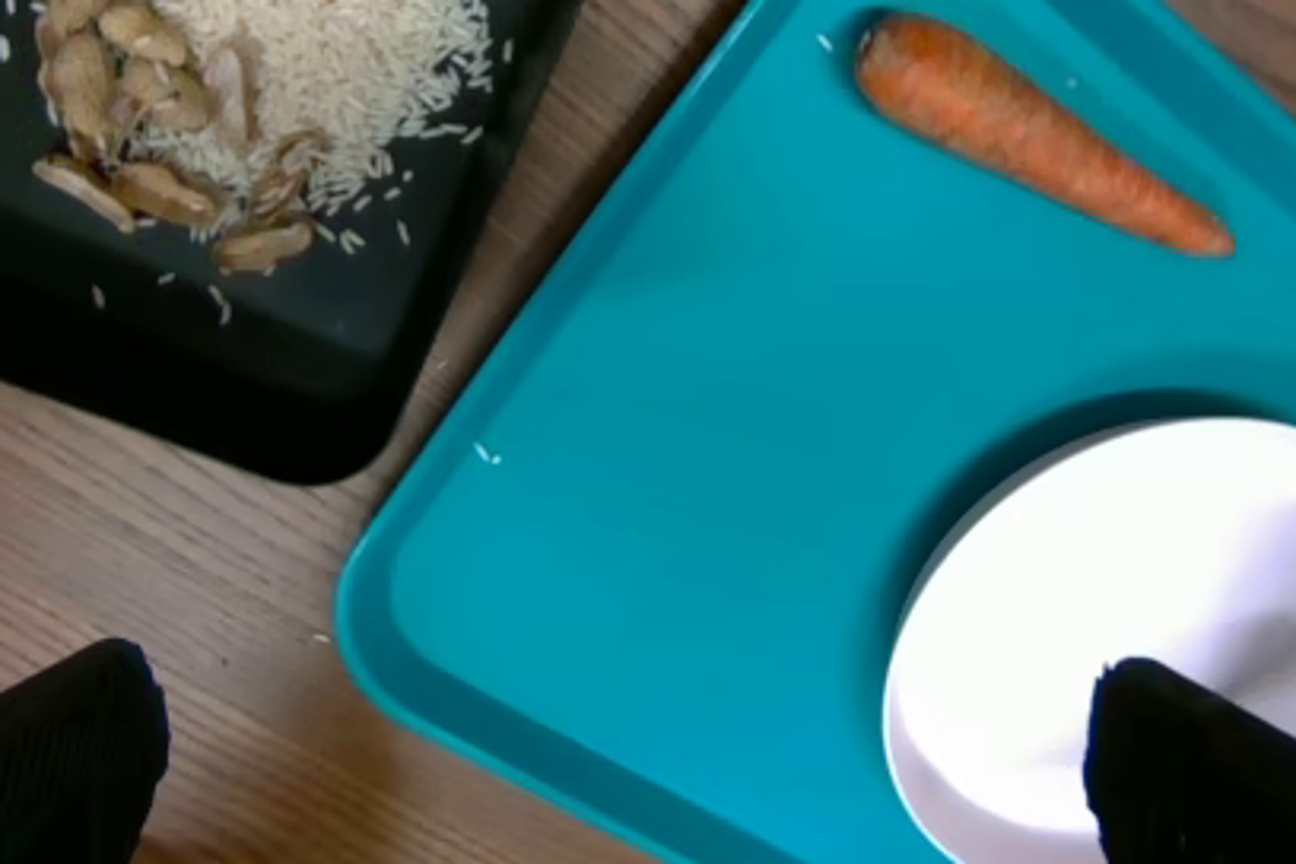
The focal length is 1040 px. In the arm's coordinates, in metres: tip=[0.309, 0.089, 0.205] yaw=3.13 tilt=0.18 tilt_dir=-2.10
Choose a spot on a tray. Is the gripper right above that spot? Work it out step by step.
Tray: at (827, 328)
Spot straight below the gripper: (561, 236)
Error right in the image ~ 0.080 m
Error up in the image ~ -0.029 m
Image right, in the arm's axes = (cos(yaw), sin(yaw)) = (cos(3.13), sin(3.13)) = (-1.000, 0.012)
Image up, in the arm's axes = (-sin(yaw), cos(yaw)) = (-0.012, -1.000)
Move = error right * image right + error up * image up = 0.080 * (-1.000, 0.012) + (-0.029) * (-0.012, -1.000) = (-0.080, 0.030) m
New position = tip + move = (0.309, 0.089) + (-0.080, 0.030) = (0.229, 0.119) m
Length of the move = sqrt((-0.080)**2 + 0.030**2) = 0.085 m
Lined up (within 0.02 m)? 0.085 >= 0.02, so no
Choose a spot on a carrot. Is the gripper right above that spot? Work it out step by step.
Carrot: at (938, 87)
Spot straight below the gripper: (561, 236)
Error right in the image ~ 0.098 m
Error up in the image ~ 0.044 m
Image right, in the arm's axes = (cos(yaw), sin(yaw)) = (cos(3.13), sin(3.13)) = (-1.000, 0.012)
Image up, in the arm's axes = (-sin(yaw), cos(yaw)) = (-0.012, -1.000)
Move = error right * image right + error up * image up = 0.098 * (-1.000, 0.012) + 0.044 * (-0.012, -1.000) = (-0.099, -0.043) m
New position = tip + move = (0.309, 0.089) + (-0.099, -0.043) = (0.210, 0.046) m
Length of the move = sqrt((-0.099)**2 + (-0.043)**2) = 0.108 m
Lined up (within 0.02 m)? 0.108 >= 0.02, so no
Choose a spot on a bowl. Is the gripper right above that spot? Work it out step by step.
Bowl: at (1208, 547)
Spot straight below the gripper: (561, 236)
Error right in the image ~ 0.215 m
Error up in the image ~ -0.108 m
Image right, in the arm's axes = (cos(yaw), sin(yaw)) = (cos(3.13), sin(3.13)) = (-1.000, 0.012)
Image up, in the arm's axes = (-sin(yaw), cos(yaw)) = (-0.012, -1.000)
Move = error right * image right + error up * image up = 0.215 * (-1.000, 0.012) + (-0.108) * (-0.012, -1.000) = (-0.214, 0.111) m
New position = tip + move = (0.309, 0.089) + (-0.214, 0.111) = (0.095, 0.200) m
Length of the move = sqrt((-0.214)**2 + 0.111**2) = 0.241 m
Lined up (within 0.02 m)? 0.241 >= 0.02, so no
